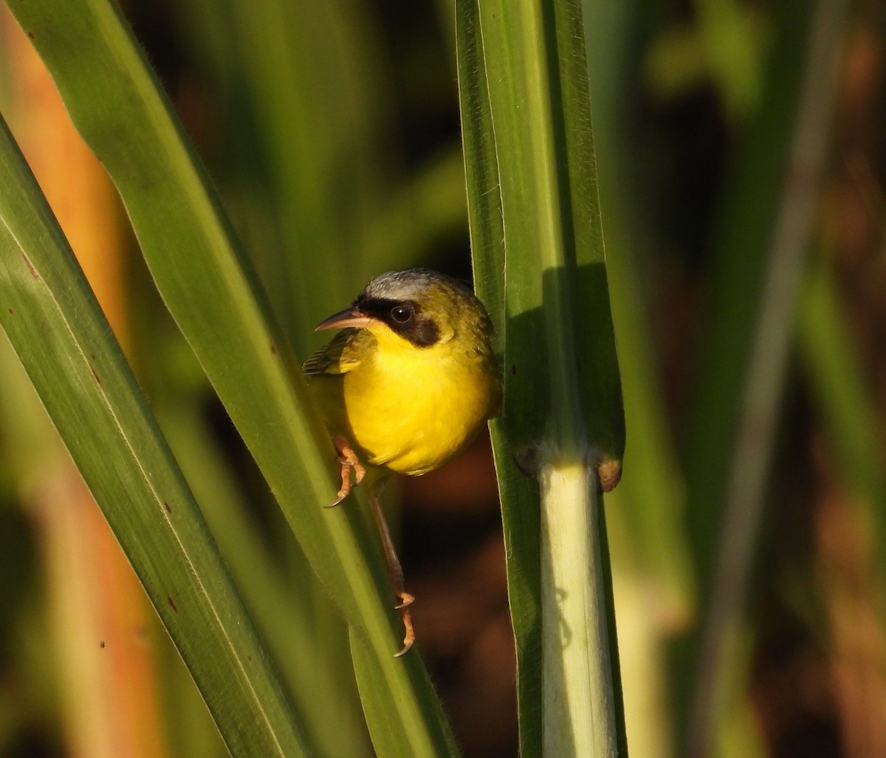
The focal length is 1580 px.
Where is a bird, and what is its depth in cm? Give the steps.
Location: (404, 388)
Edges: (396, 656), (422, 269)
Size in pixels = √((422 - 396)² + (656 - 269)²) = 388 px
True size ≈ 9.0 cm
Distance = focal length · true size / size in pixels = 1580 · 9.0 / 388 = 36.6 cm
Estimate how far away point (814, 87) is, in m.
0.35
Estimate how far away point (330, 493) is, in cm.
26.6
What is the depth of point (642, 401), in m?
0.32
